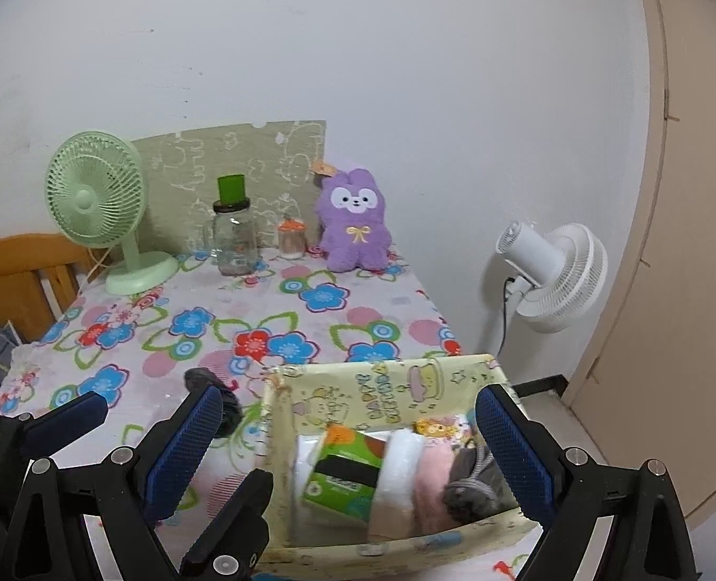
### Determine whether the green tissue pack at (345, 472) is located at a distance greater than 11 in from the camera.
nope

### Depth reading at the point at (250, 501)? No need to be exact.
3 in

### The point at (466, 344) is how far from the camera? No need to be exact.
39 in

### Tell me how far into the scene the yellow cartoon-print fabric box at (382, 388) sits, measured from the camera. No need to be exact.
11 in

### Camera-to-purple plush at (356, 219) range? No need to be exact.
24 in

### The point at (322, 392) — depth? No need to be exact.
10 in

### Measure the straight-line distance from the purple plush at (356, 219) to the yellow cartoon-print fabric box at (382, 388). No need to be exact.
16 in

